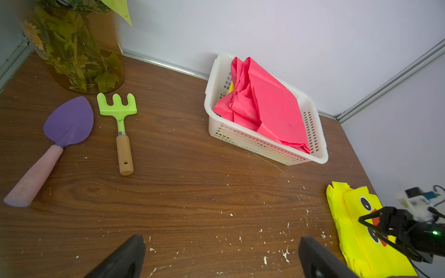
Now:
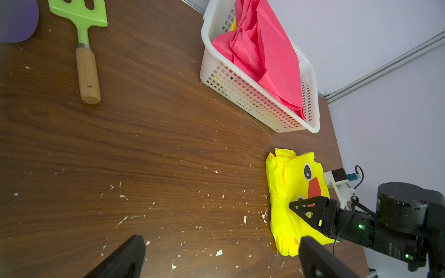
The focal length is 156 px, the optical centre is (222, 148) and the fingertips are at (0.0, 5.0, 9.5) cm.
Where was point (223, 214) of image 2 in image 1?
[242, 257]
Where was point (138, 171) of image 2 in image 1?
[163, 225]
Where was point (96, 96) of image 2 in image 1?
[130, 169]
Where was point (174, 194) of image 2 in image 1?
[194, 242]
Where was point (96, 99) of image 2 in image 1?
[130, 171]
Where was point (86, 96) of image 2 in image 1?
[123, 171]
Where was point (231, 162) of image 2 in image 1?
[244, 203]
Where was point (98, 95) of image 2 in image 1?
[131, 168]
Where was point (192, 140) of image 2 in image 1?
[207, 189]
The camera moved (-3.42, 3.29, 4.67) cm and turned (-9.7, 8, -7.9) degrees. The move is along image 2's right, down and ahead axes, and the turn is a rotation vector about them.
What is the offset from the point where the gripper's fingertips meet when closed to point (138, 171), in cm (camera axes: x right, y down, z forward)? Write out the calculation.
Same point in image 1: (163, 225)
Lens distortion: small, but non-square pixels can throw off triangulation
Depth ~ 25.2 cm
Right of the camera ~ -13.5 cm
Down from the camera ~ 3.5 cm
From the fingertips = (right, down, depth) - fingertips = (-13.5, 3.5, 25.2) - (0.0, 5.0, 9.5) = (-13.5, -1.5, 15.7) cm
Between the fingers? no
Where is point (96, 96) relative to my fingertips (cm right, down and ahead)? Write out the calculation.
Same point in image 1: (130, 169)
Lens distortion: small, but non-square pixels can throw off triangulation
Depth ~ 23.2 cm
Right of the camera ~ -18.7 cm
Down from the camera ~ -7.2 cm
From the fingertips = (right, down, depth) - fingertips = (-18.7, -7.2, 23.2) - (0.0, 5.0, 9.5) = (-18.7, -12.2, 13.7) cm
Between the fingers? no
